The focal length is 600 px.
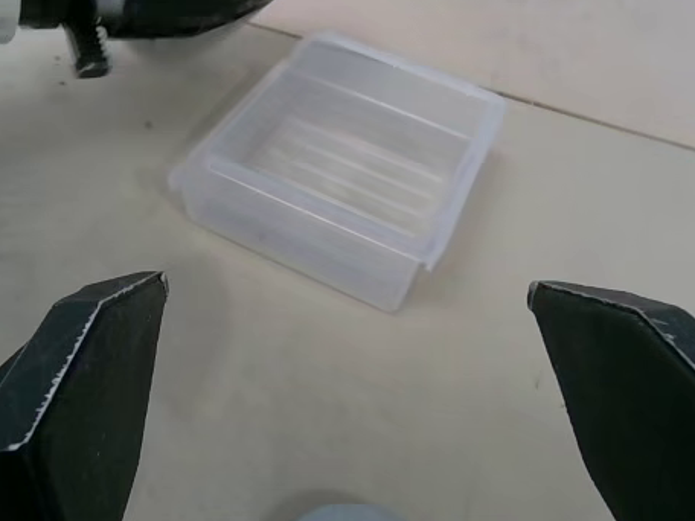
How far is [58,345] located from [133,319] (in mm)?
19

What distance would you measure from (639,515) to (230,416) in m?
0.135

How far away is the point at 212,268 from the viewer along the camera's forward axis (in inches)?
8.95

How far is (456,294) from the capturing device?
238 millimetres

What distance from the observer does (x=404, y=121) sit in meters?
0.287

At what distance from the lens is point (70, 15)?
0.663ft

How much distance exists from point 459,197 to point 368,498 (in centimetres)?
12.8

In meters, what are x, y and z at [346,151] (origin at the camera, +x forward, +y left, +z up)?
(0.270, 0.001, 0.049)

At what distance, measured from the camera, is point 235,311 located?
8.54 inches

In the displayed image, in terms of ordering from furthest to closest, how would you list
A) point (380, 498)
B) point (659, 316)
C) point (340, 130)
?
point (340, 130) → point (380, 498) → point (659, 316)

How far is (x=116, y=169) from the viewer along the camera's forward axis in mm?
246

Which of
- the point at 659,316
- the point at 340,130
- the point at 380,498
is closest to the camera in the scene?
the point at 659,316

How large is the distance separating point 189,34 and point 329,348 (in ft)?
0.457

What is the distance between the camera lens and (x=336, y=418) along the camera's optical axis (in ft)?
0.644

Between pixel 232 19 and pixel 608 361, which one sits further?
pixel 232 19

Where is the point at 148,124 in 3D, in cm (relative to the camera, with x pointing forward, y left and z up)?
(26.6, 9.0, 6.2)

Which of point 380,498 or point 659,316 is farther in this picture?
point 380,498

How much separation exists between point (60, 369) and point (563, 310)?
0.240ft

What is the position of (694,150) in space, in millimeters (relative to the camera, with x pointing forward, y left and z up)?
(324, -180, 58)

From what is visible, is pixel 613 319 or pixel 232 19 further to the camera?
pixel 232 19

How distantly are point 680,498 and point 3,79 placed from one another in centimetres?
29.9

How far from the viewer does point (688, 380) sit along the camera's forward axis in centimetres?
7.0

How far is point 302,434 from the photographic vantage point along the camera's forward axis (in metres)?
0.191
